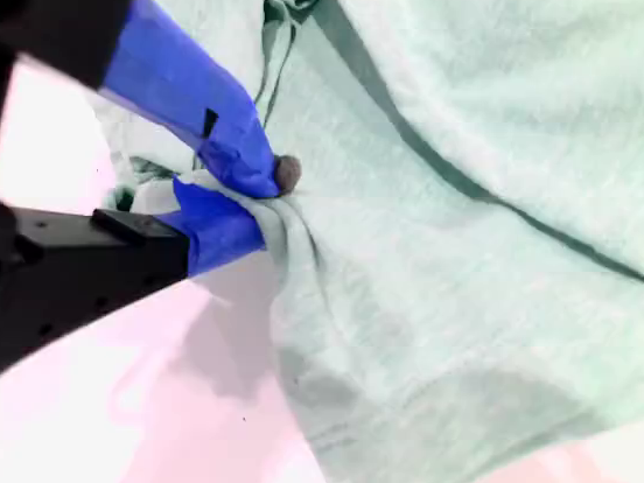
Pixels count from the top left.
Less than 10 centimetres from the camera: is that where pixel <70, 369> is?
no

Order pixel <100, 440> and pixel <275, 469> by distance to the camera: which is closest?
pixel <275, 469>

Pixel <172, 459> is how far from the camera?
approx. 19.9 centimetres

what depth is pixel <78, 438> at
approx. 22.5 centimetres

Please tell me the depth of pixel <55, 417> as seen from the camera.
approx. 23.4 centimetres

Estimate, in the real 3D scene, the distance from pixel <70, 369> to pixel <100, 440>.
approx. 3.8 centimetres

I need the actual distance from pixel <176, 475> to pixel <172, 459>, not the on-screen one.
approx. 0.6 centimetres

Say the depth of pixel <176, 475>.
approx. 19.7 centimetres

